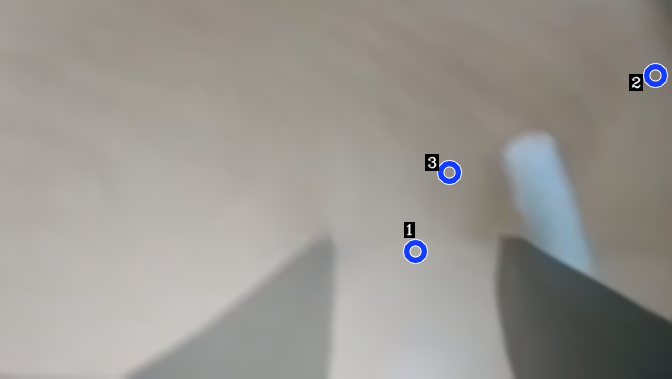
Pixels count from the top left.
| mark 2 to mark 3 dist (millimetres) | 45 |
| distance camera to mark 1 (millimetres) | 124 |
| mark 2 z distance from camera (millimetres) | 112 |
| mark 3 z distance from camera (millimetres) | 116 |
